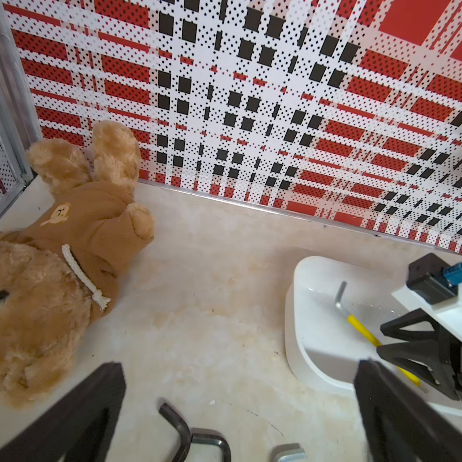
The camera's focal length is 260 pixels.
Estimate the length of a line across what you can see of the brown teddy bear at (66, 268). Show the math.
True span ≈ 14.2 cm
Edges: (10, 232), (115, 300)
Span in pixels = √((115 − 10)² + (300 − 232)²) = 125 px
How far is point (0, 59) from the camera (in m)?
0.350
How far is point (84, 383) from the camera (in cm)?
8.2
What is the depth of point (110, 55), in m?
0.375
